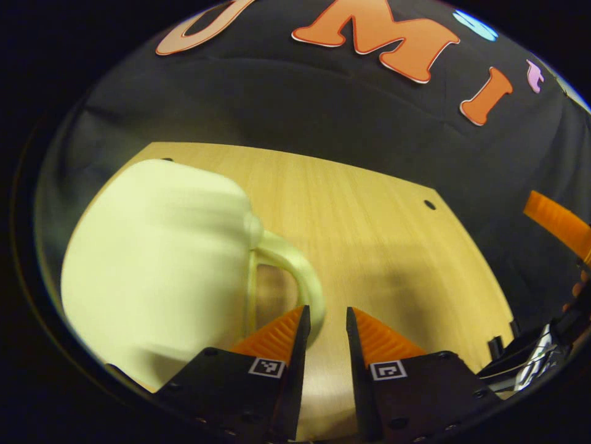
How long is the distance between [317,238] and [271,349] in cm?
29.8

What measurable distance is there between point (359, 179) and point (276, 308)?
463 mm

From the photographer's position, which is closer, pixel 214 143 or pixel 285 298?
pixel 285 298

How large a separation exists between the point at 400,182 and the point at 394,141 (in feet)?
0.586

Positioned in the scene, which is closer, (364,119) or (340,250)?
(340,250)

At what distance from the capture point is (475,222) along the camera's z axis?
0.637 m

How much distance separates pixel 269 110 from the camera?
0.422m

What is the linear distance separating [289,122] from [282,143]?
0.078 meters

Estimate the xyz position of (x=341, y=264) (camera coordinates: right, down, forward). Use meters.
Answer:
(0.082, 0.086, 0.338)

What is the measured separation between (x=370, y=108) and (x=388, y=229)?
35.6cm

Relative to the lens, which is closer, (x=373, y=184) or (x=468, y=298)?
(x=468, y=298)

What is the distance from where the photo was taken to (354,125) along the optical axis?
0.453m

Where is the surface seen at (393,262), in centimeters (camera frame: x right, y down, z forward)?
(19.8, 9.5, 36.0)

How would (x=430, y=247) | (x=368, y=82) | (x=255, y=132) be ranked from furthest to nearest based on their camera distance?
(x=255, y=132)
(x=430, y=247)
(x=368, y=82)

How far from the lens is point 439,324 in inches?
10.11

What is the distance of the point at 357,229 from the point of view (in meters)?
0.413

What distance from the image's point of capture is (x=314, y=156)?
1.834 ft

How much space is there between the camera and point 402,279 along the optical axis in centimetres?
33.1

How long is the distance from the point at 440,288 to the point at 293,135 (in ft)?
1.867

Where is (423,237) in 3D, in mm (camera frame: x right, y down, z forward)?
(327, 46, 430)

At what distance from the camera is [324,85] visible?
35.5 centimetres

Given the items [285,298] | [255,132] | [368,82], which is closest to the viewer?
[285,298]

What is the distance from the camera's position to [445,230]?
47.8cm
